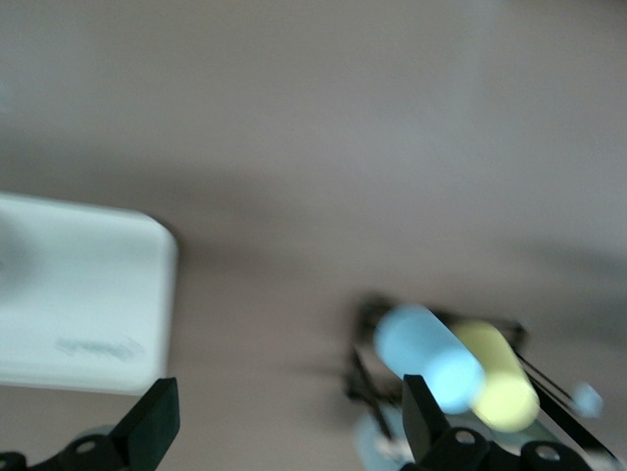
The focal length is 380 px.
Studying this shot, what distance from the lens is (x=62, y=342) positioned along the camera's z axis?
1.503 ft

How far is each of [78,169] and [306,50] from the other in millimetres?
285

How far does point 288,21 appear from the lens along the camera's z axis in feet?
1.35

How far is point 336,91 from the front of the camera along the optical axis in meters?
0.43

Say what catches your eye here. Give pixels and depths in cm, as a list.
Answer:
- blue cup (425,355): 35.9 cm

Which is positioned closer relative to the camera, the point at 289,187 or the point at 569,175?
the point at 289,187

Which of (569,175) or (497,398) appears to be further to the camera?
(569,175)

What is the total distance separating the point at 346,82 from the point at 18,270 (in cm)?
43.5

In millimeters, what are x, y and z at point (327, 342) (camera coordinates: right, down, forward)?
(15, 135, 497)

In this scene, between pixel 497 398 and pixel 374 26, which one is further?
pixel 374 26

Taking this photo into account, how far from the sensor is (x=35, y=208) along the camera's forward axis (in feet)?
1.39

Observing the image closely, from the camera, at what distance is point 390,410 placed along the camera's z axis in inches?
15.62

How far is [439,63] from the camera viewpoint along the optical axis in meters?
0.44

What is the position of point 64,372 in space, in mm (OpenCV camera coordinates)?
(-312, 164, 465)

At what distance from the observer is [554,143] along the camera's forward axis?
18.61 inches

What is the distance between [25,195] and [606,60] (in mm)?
698

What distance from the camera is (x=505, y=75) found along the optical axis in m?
0.45

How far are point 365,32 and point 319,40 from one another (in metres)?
0.05
